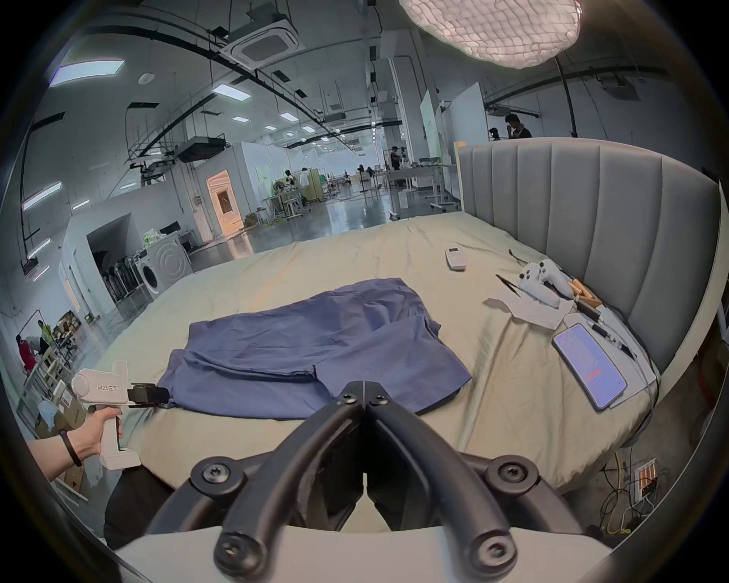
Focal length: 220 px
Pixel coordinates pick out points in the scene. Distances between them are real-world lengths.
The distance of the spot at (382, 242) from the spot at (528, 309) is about 59.0 cm.
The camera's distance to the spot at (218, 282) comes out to 86.8 cm.
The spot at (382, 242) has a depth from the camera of 83.2 cm.
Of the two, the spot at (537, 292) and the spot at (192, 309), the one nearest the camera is the spot at (537, 292).
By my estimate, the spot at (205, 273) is 109.2 cm from the camera.
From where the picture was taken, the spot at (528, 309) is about 35.9 cm away.
